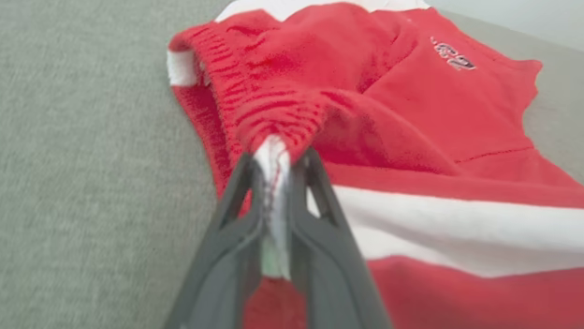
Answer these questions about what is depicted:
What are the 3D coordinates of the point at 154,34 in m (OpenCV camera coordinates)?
(-0.077, -0.073, 0.247)

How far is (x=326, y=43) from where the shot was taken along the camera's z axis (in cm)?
23.8

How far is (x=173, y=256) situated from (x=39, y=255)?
4.7 cm

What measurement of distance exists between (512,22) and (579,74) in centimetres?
24.8

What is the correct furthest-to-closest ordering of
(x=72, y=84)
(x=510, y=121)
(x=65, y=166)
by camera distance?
(x=510, y=121), (x=72, y=84), (x=65, y=166)

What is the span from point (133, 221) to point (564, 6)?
0.719 metres

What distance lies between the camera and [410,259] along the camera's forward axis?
0.463 feet

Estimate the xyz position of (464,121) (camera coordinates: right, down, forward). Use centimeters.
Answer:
(11.0, -2.8, 29.2)

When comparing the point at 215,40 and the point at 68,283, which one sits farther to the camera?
the point at 215,40

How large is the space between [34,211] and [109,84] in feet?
0.242

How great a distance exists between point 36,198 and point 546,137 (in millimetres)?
331

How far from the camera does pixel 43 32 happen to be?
0.217m

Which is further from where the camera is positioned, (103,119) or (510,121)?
(510,121)

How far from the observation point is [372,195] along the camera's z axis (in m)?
0.140

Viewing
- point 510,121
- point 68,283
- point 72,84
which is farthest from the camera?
point 510,121

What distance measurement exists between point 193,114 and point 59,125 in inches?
2.29

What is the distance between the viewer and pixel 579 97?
1.345 ft

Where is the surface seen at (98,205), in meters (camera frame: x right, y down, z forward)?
(-0.075, 0.016, 0.172)

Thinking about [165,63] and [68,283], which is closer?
[68,283]

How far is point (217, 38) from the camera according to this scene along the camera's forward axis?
208mm

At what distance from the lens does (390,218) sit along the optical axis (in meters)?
0.138

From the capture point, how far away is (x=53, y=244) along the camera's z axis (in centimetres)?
15.8

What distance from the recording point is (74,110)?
0.194 m
